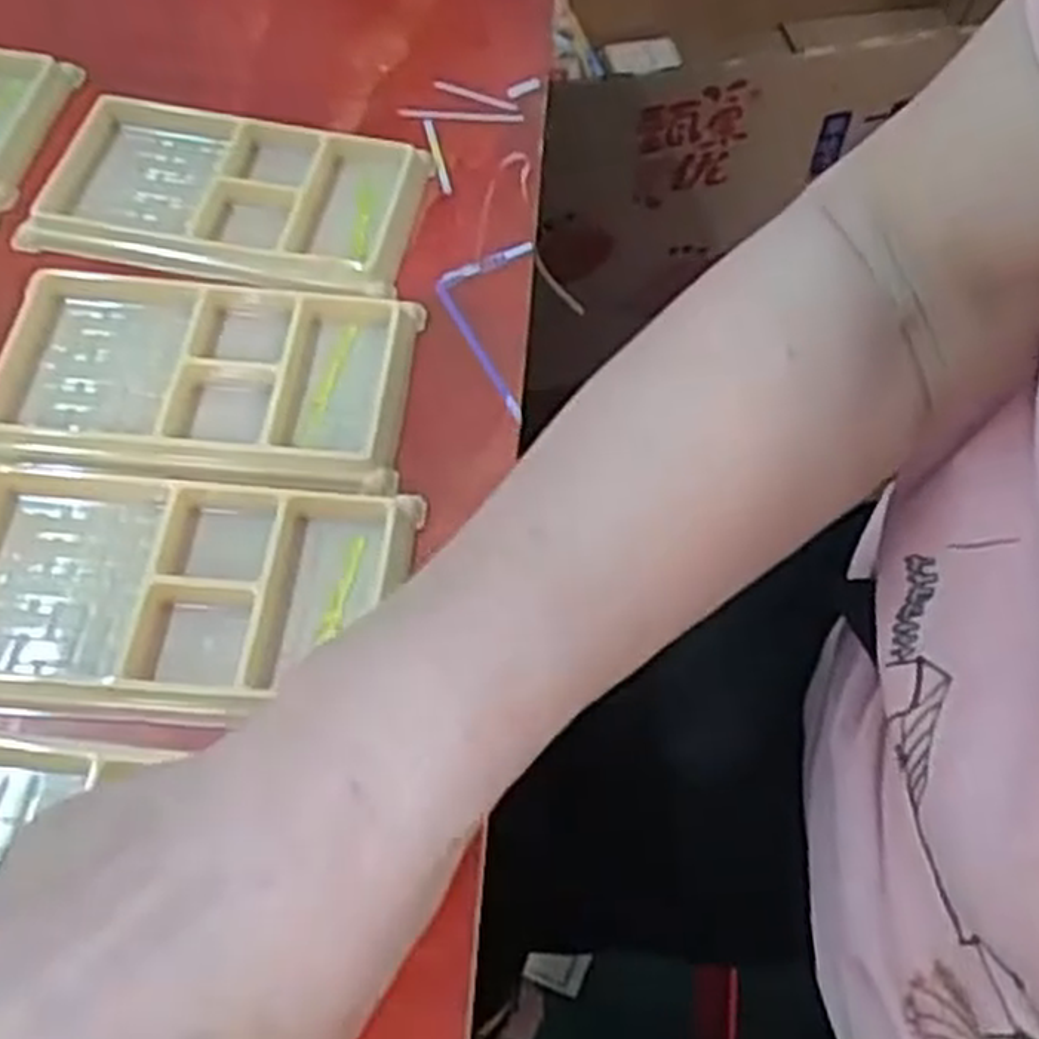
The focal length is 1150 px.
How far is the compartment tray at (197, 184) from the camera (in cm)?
44.1
